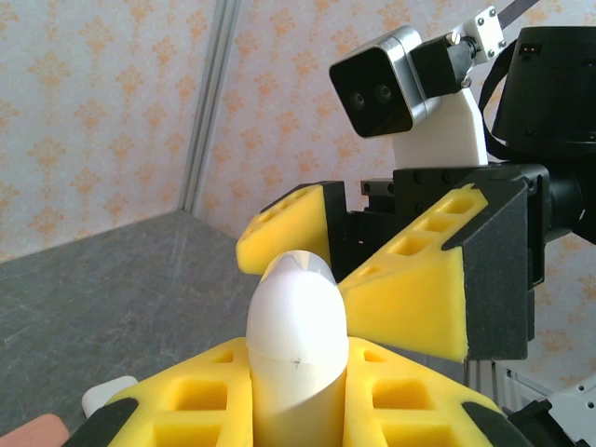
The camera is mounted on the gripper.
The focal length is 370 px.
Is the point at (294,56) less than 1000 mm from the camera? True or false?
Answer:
true
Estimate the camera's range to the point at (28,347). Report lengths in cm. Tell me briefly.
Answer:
The point at (28,347) lies at roughly 44.3 cm from the camera.
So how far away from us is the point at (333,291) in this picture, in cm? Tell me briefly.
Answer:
The point at (333,291) is at a depth of 7.8 cm.
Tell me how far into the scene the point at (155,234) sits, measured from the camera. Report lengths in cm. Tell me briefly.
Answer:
Relative to the camera, the point at (155,234) sits at a depth of 75.8 cm.
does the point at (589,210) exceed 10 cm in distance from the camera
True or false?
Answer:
true
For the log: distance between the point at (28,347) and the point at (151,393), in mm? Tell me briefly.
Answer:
Taking depth into account, the point at (28,347) and the point at (151,393) are 498 mm apart.
